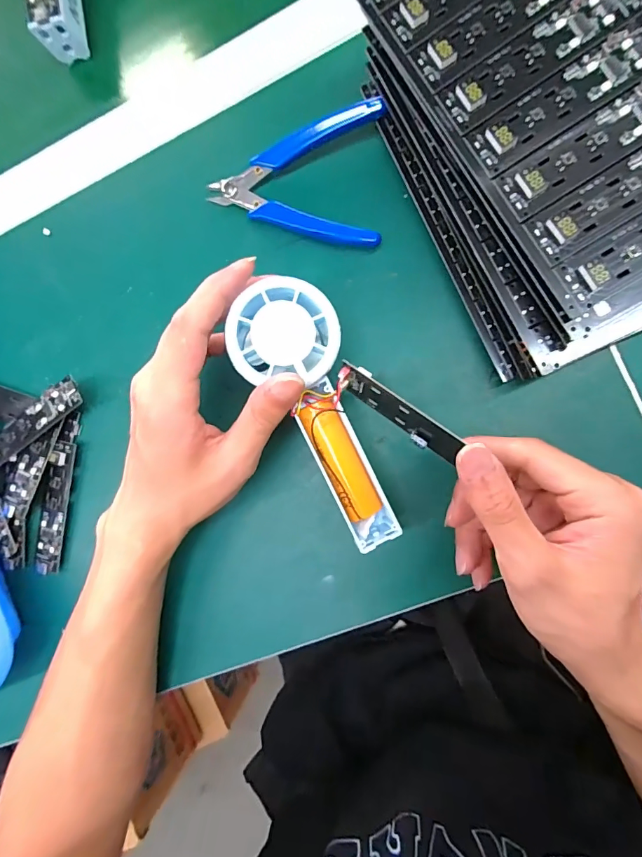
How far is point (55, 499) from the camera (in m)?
0.288
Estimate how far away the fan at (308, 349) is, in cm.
22.2
